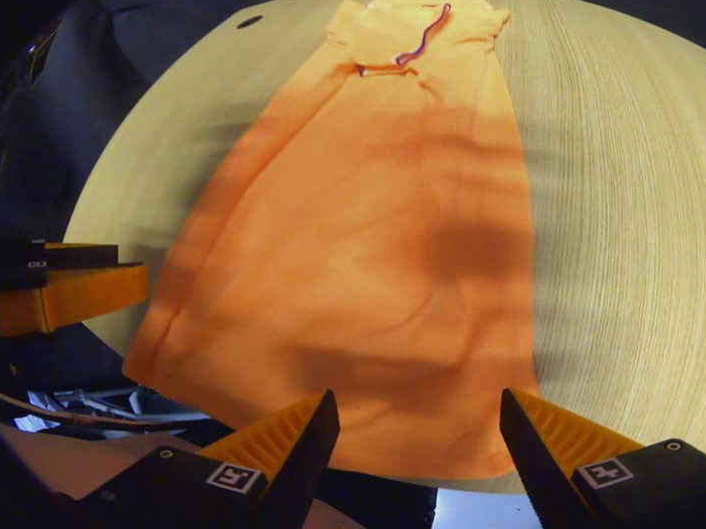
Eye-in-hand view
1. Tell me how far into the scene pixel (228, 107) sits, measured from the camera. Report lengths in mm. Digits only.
291
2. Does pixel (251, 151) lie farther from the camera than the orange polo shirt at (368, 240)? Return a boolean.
True
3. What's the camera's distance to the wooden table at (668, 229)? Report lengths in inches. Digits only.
5.4
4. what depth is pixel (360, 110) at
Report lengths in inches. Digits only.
8.8
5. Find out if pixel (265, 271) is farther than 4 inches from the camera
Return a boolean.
True
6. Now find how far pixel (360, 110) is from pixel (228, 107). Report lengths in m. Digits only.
0.167
